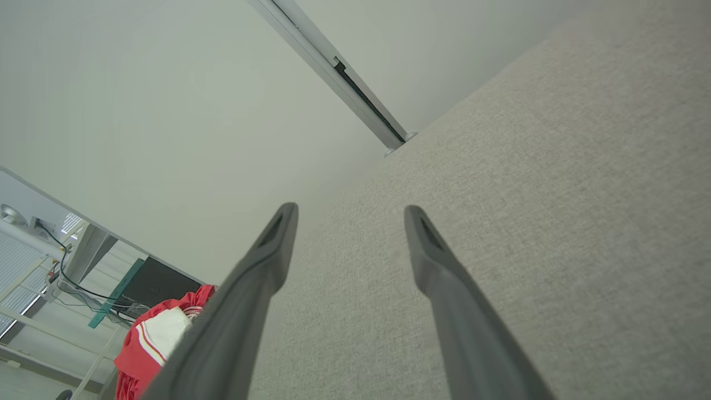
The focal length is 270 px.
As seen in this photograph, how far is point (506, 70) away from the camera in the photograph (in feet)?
1.125

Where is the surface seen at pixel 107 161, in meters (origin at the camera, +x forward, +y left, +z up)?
(0.794, 0.743, 0.103)

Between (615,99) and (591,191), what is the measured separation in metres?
0.087

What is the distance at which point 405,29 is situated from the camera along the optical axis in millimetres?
565

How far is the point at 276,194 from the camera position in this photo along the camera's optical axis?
833 millimetres

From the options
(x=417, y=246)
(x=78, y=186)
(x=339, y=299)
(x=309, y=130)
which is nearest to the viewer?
(x=417, y=246)

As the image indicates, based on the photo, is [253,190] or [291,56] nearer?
[291,56]

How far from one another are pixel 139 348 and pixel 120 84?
0.615m

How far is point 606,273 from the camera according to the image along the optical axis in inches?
5.32

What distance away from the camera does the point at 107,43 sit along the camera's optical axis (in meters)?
0.599

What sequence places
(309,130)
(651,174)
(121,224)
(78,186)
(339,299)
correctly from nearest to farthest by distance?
(651,174), (339,299), (309,130), (78,186), (121,224)

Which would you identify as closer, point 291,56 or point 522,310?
point 522,310

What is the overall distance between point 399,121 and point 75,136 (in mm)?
918

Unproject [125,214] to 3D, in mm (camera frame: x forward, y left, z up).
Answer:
(921, 794, -65)

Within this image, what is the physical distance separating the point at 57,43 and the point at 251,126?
1.595ft

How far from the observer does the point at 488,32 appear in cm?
55.6

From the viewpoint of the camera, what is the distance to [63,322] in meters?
2.192

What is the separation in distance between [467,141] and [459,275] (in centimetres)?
25.1

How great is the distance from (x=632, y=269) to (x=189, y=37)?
785 mm

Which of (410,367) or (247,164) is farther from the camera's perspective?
(247,164)

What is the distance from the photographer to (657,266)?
123 mm

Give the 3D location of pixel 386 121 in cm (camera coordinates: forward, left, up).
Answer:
(69.0, -8.3, 18.9)

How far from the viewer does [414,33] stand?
567mm
